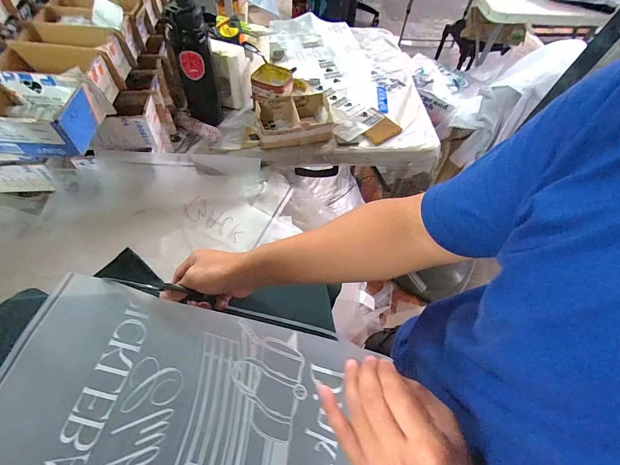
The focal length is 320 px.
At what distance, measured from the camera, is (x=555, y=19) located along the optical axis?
1.361 metres

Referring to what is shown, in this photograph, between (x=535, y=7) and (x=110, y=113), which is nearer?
(x=110, y=113)

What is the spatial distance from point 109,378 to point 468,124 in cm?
115.5

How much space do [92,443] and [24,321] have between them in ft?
0.677

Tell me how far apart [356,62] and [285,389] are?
0.994 metres

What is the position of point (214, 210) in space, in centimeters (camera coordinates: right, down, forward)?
(-21.2, -4.9, 70.5)

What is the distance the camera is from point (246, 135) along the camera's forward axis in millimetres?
801

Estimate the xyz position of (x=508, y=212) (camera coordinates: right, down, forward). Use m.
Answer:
(0.156, -0.016, 0.250)

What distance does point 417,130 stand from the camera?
869 millimetres

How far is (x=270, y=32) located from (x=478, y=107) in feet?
2.376

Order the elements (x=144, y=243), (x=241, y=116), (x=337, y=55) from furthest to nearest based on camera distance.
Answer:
(x=337, y=55) → (x=241, y=116) → (x=144, y=243)

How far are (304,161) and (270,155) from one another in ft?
0.285

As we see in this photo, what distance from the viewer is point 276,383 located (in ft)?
1.179

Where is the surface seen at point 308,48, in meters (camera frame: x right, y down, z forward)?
(-0.004, -0.592, 1.026)

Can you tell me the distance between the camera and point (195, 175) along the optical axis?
0.698 meters

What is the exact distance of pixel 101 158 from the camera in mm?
634

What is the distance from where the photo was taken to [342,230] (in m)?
0.379

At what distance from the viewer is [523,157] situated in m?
0.246

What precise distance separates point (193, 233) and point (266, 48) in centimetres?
58.6

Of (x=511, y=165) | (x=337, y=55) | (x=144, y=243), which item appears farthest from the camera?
(x=337, y=55)

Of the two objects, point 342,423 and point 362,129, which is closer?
point 342,423

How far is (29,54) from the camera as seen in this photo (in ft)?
1.829

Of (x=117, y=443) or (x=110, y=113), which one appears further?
(x=110, y=113)
